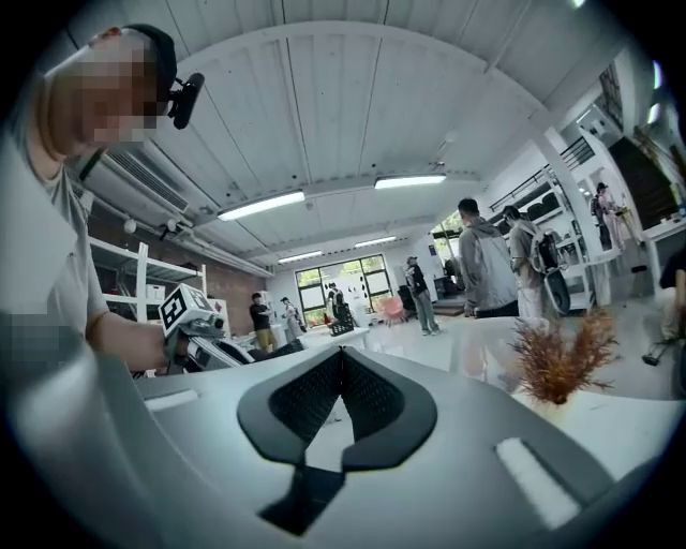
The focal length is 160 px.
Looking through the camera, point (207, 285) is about 2.7 metres away.
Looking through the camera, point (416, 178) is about 2.1 metres away.
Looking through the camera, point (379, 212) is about 3.7 metres away.
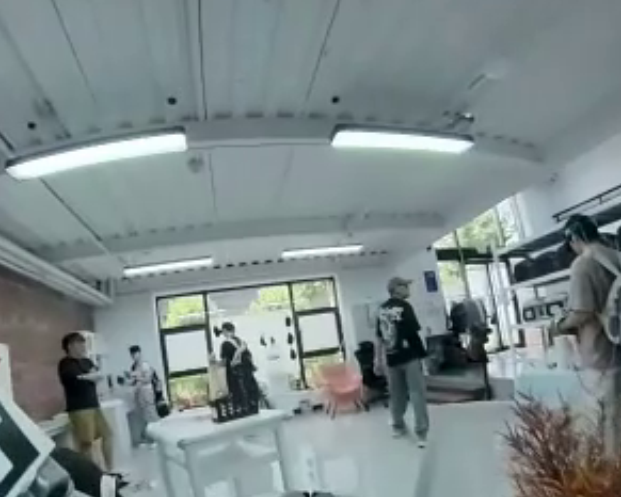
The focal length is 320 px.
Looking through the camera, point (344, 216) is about 4.6 metres away.
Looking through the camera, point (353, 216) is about 4.7 metres away.
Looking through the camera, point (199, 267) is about 4.9 metres away.
